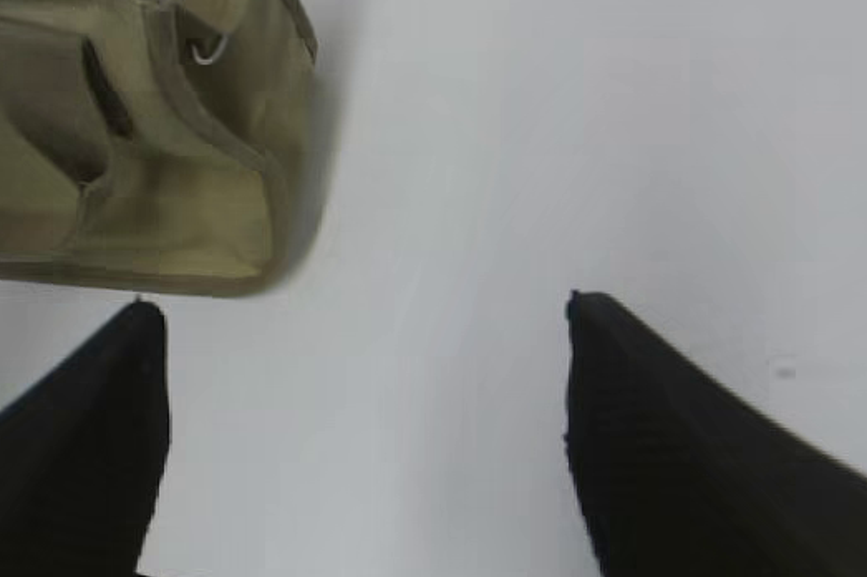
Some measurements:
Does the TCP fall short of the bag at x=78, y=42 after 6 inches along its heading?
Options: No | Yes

Yes

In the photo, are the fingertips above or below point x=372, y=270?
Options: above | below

below

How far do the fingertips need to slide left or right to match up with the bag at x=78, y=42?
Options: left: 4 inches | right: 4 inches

left: 4 inches

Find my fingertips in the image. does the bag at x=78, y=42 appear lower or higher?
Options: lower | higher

higher

